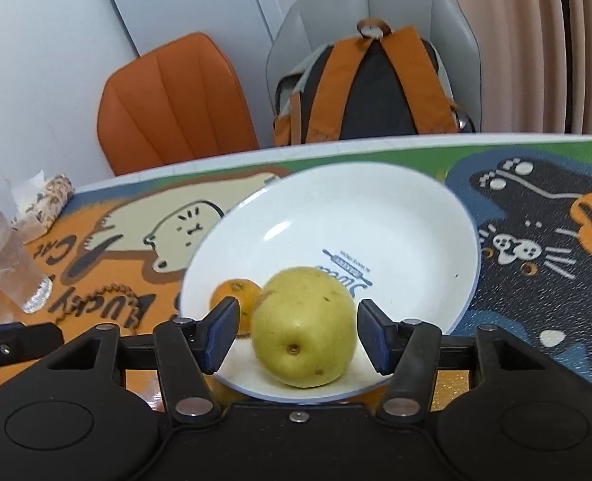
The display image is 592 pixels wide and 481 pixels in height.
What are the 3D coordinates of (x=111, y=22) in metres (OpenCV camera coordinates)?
(-0.639, -0.735, 0.912)

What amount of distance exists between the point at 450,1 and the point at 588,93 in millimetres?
1052

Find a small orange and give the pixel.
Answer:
(234, 294)

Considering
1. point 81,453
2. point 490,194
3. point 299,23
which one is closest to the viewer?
point 81,453

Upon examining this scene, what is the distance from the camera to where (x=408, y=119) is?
54.5 cm

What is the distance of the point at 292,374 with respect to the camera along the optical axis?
16.5 centimetres

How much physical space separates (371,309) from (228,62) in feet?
3.108

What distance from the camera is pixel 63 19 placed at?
0.746 meters

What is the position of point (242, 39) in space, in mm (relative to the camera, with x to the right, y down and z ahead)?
(-159, -590, 910)

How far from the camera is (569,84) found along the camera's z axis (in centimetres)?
102.8

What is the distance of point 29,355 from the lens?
137mm

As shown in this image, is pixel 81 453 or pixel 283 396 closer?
pixel 81 453

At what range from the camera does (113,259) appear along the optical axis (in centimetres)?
39.0

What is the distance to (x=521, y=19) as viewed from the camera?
36.95 inches

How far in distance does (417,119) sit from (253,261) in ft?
1.337

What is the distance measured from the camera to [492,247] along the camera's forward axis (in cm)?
23.5

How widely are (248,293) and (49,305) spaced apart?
32.1 cm

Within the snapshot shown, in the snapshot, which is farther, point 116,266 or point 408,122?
point 408,122

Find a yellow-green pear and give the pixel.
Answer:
[305,327]

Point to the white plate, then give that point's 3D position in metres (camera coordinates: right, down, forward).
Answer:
[407,211], at (0.085, -0.022, 0.259)
